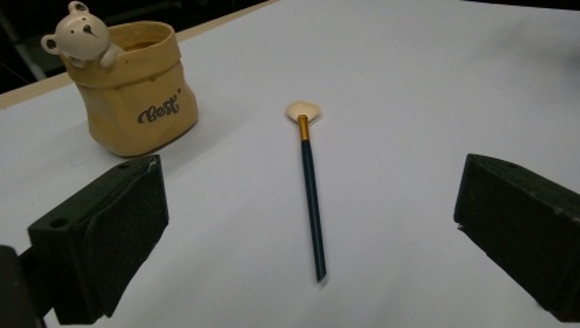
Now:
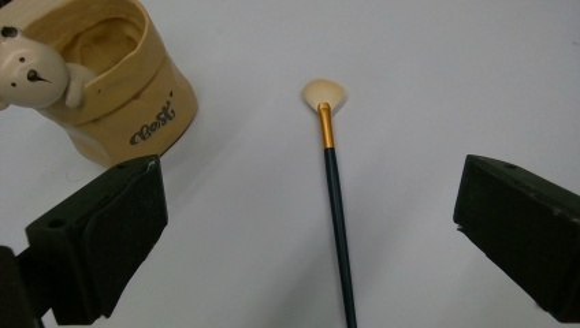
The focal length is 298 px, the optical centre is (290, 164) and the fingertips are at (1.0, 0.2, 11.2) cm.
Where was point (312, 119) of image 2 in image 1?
[292, 128]
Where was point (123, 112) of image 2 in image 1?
[139, 88]
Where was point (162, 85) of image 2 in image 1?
[173, 79]
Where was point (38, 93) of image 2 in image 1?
[86, 43]
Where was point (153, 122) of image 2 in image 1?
[160, 107]
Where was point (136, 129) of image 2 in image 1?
[145, 107]
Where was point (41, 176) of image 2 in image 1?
[47, 163]
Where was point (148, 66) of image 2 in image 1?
[166, 58]
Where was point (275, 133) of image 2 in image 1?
[260, 135]
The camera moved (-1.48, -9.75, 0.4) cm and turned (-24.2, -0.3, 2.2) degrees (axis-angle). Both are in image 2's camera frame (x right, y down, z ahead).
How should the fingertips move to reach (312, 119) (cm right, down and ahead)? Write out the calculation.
In image 1: (292, 128)
Lens distortion: small
With the camera's turn undone = (292, 128) rotated by (24.2, 0.3, -2.2) degrees = (290, -16)
Disparity in y = -16 - 119 = -135 px
Pixels from centre = -16 - 164 = -180 px
Depth = (focal length * move down - pixels from centre * move ahead) / disparity = (298 * (-9.75) - (-180) * 0.4) / (-135) = (-2905.5 - (-72)) / (-135) = -2833.5 / (-135) = 21.0 cm
Right of the camera = (x - centre x) * depth / focal length = (312 - 290) * 21.0 / 298 = 1.6 cm
Down from the camera = (y - centre y) * depth / focal length = (119 - 164) * 21.0 / 298 = -3.2 cm
Offset = (right, down, depth) - fingertips = (1.6, -3.2, 21.0) - (1.0, 0.2, 11.2) = (0.6, -3.4, 9.8) cm
Between the fingers? no
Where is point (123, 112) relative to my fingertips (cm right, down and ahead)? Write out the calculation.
In image 1: (139, 88)
Lens distortion: small
With the camera's turn undone = (139, 88) rotated by (24.2, 0.3, -2.2) degrees = (100, -64)
Disparity in y = -64 - 112 = -176 px
Pixels from centre = -64 - 164 = -228 px
Depth = (focal length * move down - pixels from centre * move ahead) / disparity = (298 * (-9.75) - (-228) * 0.4) / (-176) = (-2905.5 - (-91.2)) / (-176) = -2814.3 / (-176) = 16.0 cm
Right of the camera = (x - centre x) * depth / focal length = (123 - 290) * 16.0 / 298 = -9.0 cm
Down from the camera = (y - centre y) * depth / focal length = (112 - 164) * 16.0 / 298 = -2.8 cm
Offset = (right, down, depth) - fingertips = (-9.0, -2.8, 16.0) - (1.0, 0.2, 11.2) = (-10.0, -3.0, 4.8) cm
Between the fingers? no
